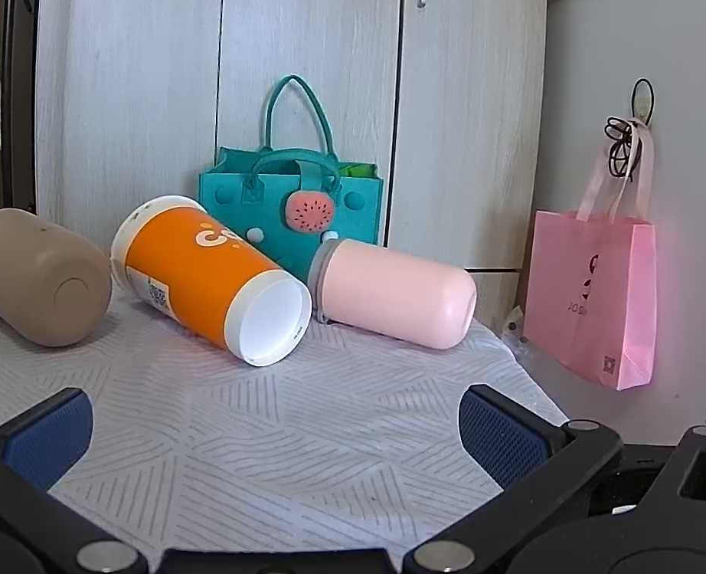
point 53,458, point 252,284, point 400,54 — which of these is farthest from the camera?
point 400,54

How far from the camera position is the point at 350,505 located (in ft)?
0.767

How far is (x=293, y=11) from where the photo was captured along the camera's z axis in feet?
3.251

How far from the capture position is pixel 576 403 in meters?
1.045

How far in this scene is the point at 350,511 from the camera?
0.755 ft

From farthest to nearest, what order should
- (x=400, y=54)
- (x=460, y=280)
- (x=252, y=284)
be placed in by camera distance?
(x=400, y=54), (x=460, y=280), (x=252, y=284)

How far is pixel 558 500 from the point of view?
0.235 ft

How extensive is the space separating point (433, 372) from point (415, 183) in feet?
2.775

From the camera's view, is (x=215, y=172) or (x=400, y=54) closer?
(x=215, y=172)

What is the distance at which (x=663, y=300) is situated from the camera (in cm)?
82.7

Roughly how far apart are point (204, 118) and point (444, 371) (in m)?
0.813

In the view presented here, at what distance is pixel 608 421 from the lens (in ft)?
3.105

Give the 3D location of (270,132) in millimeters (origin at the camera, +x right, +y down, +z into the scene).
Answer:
(-147, -281, 1008)

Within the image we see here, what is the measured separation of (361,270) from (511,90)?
931mm

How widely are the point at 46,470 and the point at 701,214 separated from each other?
889mm

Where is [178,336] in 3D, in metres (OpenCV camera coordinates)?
(-0.117, 0.034, 0.372)

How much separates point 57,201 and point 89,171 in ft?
0.294

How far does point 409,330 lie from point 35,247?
252 millimetres

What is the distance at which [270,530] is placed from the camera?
0.695 feet

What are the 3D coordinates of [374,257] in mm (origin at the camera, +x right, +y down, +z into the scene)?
(15, -21, 409)

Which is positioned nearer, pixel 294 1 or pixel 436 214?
pixel 294 1

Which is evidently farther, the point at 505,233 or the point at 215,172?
the point at 505,233

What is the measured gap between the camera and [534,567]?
55mm
